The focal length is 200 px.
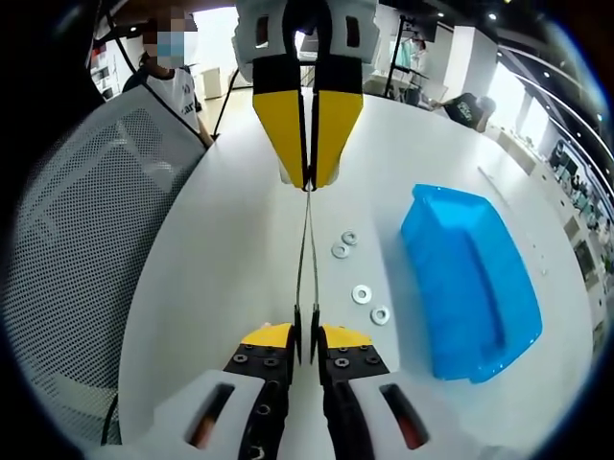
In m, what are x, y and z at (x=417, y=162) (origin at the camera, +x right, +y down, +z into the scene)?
(0.186, -0.124, 0.297)

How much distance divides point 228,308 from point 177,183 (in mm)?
196

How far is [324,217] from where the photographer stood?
0.200m

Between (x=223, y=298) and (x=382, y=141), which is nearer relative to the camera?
(x=223, y=298)

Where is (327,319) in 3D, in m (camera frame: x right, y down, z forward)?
(0.013, 0.061, 0.137)

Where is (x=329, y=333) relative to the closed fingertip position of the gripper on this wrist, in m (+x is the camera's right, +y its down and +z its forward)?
(0.006, -0.012, -0.032)

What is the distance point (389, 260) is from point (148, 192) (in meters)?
0.275

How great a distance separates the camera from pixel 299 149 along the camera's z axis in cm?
8.3

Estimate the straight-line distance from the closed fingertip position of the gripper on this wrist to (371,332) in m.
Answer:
0.044

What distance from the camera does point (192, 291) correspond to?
0.460ft

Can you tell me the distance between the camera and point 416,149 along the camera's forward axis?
1.090 feet

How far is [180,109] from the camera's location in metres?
0.554

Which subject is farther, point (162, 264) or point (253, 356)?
point (162, 264)

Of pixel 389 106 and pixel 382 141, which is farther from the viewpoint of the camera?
pixel 389 106

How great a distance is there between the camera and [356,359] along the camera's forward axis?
0.229 ft

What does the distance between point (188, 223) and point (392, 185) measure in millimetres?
246

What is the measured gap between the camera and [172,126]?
7.99 inches

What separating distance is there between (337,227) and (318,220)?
0.020 meters

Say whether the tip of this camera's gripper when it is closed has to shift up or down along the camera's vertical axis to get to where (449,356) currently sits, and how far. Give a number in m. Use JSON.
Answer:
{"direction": "down", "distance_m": 0.023}

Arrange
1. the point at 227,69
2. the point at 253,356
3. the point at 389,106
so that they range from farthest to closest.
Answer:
1. the point at 227,69
2. the point at 389,106
3. the point at 253,356

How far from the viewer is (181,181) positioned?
0.779 ft

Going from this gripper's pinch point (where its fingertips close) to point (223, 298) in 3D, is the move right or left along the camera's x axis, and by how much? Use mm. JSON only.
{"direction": "left", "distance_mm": 70}

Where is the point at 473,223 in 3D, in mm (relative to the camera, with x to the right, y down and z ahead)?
(199, -13, 186)

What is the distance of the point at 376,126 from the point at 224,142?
1.015 ft

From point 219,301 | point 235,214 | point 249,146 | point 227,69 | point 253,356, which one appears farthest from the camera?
point 227,69

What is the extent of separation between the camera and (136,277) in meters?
0.161

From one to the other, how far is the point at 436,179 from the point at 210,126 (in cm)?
268.1
